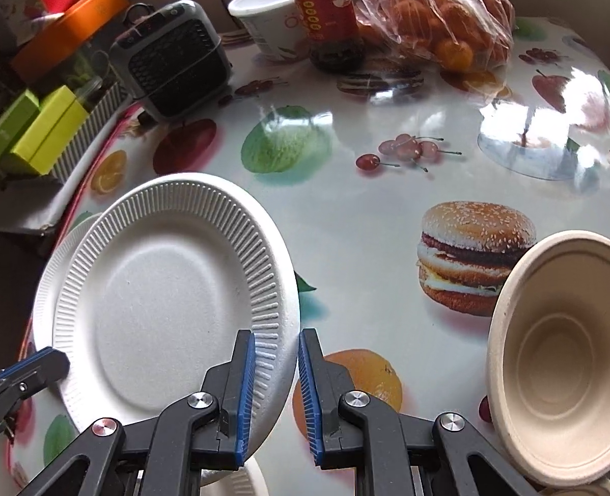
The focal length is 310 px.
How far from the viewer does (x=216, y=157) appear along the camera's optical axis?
291mm

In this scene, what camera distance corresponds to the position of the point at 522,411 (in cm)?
13.6

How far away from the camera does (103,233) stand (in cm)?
17.2

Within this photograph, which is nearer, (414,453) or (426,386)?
(414,453)

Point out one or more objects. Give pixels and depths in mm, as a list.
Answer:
- glossy fruit-printed tabletop (375, 197): 225 mm

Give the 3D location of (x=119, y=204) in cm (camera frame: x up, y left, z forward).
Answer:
(2.9, 11.5, 17.1)

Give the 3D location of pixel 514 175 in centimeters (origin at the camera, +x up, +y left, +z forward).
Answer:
(5.8, -16.8, 20.5)

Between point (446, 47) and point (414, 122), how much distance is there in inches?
4.21

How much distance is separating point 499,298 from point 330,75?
290 mm

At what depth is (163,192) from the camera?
0.545 ft

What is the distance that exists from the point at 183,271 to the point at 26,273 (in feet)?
3.75

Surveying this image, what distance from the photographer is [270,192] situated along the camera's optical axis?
252 millimetres

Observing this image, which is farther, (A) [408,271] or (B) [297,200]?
(B) [297,200]

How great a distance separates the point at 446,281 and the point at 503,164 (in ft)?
0.38

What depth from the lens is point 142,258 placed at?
16.8 centimetres

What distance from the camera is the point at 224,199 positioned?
15.1cm

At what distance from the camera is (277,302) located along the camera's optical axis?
0.13m

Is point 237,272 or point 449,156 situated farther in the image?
point 449,156
